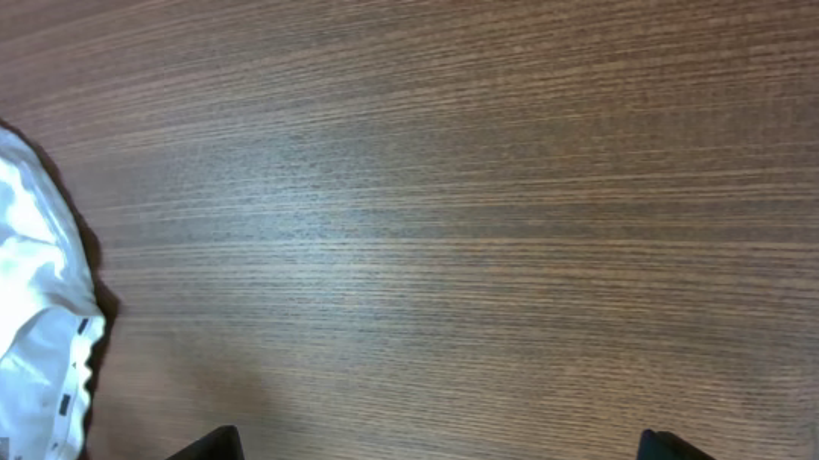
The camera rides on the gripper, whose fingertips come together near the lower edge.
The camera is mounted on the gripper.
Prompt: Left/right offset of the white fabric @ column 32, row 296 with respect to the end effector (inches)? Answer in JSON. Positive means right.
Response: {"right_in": -10.3}

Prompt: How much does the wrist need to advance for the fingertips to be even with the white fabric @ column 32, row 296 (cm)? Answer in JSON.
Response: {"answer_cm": 19.5}

